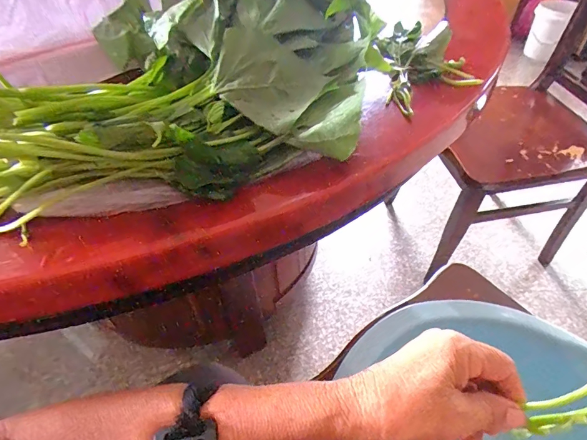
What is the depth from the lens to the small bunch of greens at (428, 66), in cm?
41.7
